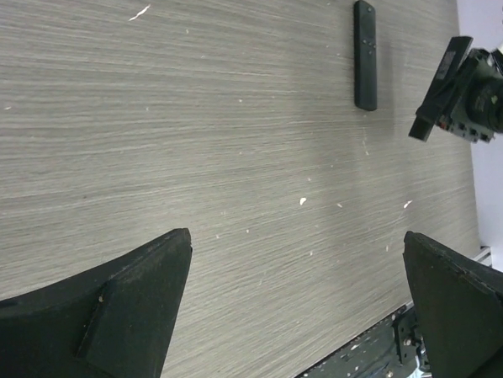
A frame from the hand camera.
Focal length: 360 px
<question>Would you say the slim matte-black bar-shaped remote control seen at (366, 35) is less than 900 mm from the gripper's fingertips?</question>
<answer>yes</answer>
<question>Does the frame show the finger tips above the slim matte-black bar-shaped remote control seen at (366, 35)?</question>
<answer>no</answer>
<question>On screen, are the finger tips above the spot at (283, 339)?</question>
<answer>yes</answer>
